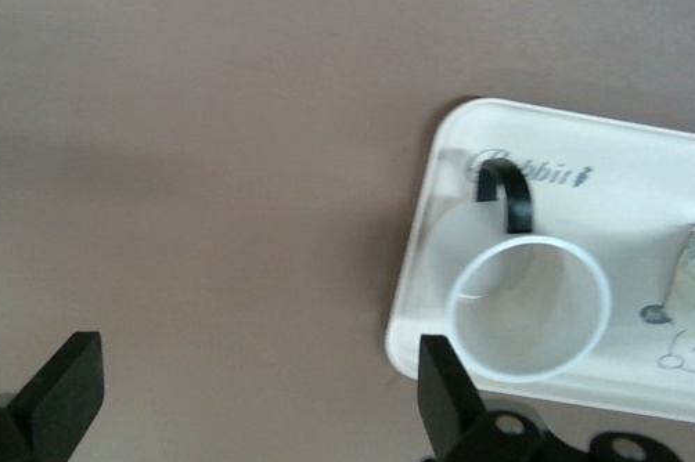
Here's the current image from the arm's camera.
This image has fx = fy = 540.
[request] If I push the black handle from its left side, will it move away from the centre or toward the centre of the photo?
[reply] away from the centre
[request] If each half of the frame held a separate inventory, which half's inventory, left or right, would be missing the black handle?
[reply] left
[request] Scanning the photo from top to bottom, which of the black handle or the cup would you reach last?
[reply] the cup
